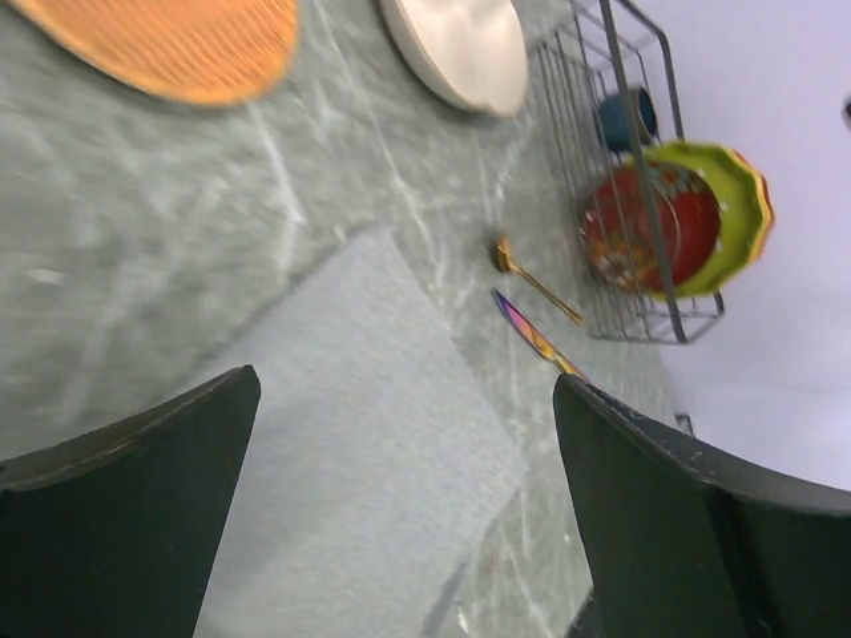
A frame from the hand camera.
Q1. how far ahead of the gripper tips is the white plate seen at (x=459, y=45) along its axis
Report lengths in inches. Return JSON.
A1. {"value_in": 16.6}

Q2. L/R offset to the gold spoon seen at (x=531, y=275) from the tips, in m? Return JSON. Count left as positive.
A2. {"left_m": -0.117}

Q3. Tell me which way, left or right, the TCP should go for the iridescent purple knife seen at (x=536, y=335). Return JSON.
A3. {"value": "right"}

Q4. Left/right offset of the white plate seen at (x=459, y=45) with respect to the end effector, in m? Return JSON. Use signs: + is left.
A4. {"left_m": -0.033}

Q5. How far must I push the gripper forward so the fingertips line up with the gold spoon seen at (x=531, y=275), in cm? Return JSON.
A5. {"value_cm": 31.4}

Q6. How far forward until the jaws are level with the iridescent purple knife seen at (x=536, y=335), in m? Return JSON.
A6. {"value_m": 0.256}

